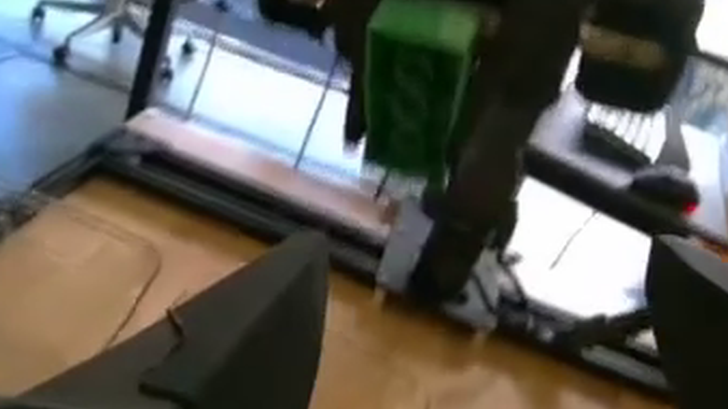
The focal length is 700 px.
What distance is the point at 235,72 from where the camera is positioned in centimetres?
323.9

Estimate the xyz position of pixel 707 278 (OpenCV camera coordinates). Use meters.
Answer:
(0.042, 0.009, 0.082)

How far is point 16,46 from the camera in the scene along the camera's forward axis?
2952 mm

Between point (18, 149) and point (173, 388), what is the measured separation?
2.508m

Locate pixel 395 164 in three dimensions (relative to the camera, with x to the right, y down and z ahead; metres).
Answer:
(0.013, -0.016, 0.280)

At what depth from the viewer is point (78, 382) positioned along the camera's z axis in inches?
2.55

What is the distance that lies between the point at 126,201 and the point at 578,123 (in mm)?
812

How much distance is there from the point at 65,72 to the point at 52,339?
8.748 feet

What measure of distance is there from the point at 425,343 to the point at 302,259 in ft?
1.951

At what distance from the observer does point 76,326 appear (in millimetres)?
545

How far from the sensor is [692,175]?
1.144 metres

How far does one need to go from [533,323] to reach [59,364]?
44.0 centimetres

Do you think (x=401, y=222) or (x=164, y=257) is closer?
(x=164, y=257)

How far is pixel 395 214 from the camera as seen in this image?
80.8cm

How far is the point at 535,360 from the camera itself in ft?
2.313

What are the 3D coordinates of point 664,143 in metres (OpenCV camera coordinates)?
(0.546, -0.110, 1.218)

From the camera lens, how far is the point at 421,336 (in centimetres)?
68.0

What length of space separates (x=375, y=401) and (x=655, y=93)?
1.239 feet

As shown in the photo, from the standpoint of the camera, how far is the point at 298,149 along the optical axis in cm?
275.9

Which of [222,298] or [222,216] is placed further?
[222,216]

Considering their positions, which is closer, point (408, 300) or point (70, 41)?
point (408, 300)

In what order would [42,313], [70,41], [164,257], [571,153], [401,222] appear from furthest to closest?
[70,41] → [571,153] → [401,222] → [164,257] → [42,313]

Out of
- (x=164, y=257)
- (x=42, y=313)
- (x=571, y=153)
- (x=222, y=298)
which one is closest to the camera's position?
(x=222, y=298)
